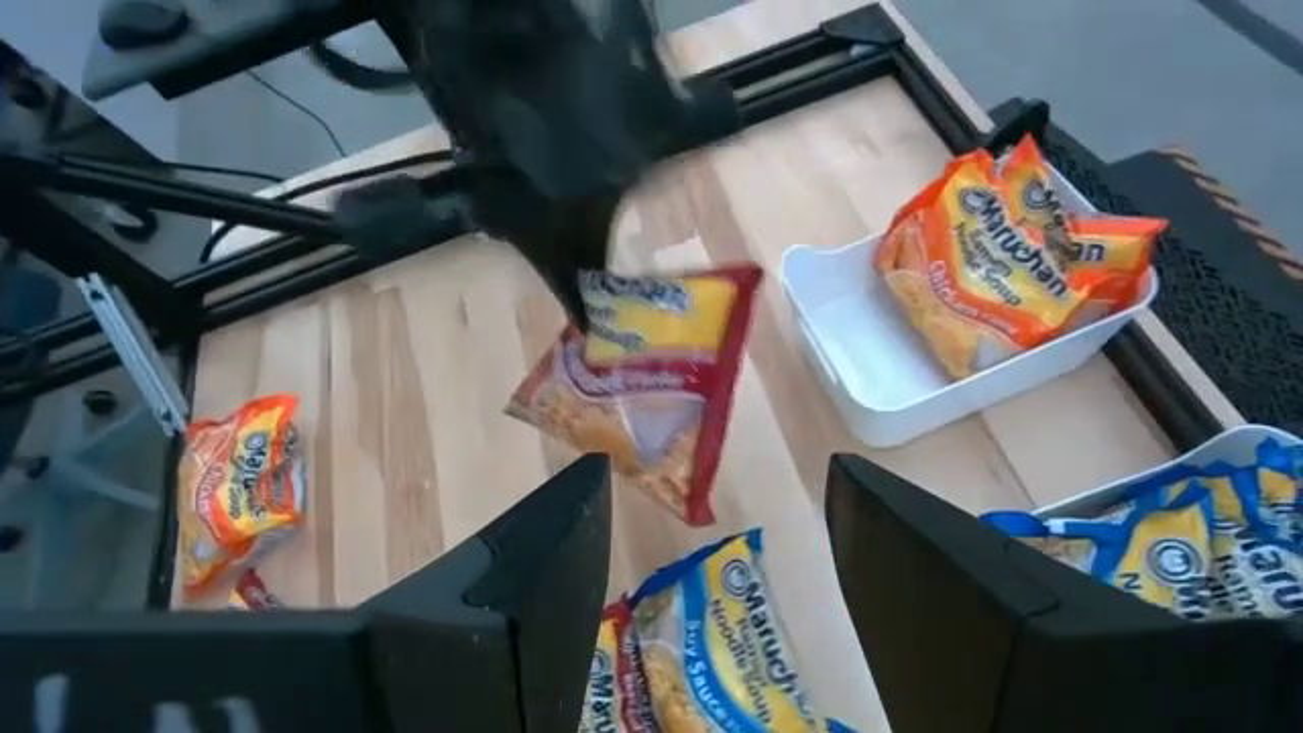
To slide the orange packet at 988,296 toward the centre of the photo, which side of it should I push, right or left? Right
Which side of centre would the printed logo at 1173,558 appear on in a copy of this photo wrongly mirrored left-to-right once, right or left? Left
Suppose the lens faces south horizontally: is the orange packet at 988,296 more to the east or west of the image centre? West
